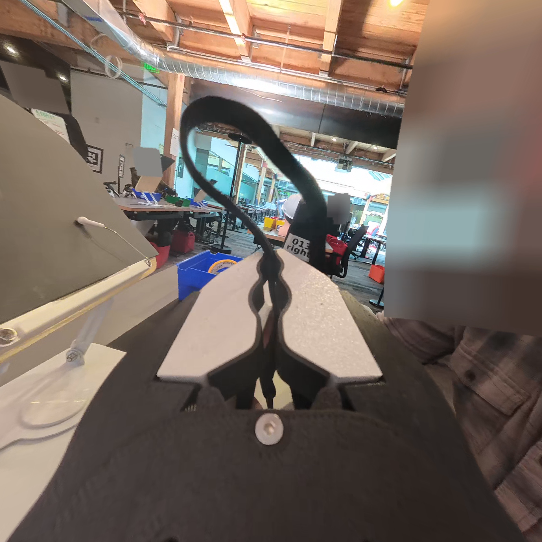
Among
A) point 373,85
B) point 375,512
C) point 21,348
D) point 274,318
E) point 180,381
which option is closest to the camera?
point 375,512

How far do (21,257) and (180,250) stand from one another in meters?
3.557

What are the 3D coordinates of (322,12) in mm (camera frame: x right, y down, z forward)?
(659, -3309, 2908)

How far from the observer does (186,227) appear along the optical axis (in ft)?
11.399

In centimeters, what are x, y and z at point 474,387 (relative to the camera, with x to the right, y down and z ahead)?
(26.5, 15.2, 29.6)

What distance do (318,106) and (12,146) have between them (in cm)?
458.6

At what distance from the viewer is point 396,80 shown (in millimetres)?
3478

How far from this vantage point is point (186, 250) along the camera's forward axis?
357.8 cm

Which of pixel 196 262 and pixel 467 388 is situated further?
pixel 196 262

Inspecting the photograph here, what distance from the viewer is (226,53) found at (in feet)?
12.073

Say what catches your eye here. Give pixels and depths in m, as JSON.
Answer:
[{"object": "long black fabric strap", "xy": [258, 141], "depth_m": 0.108}]

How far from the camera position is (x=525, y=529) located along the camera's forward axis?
0.724 ft

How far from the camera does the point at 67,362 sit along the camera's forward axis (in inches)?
13.48

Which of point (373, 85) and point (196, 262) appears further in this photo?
point (373, 85)

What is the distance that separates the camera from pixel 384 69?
3.402 meters

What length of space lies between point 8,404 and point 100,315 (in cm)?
13.0

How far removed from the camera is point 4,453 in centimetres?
22.9

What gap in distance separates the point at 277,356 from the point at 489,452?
1.216 feet
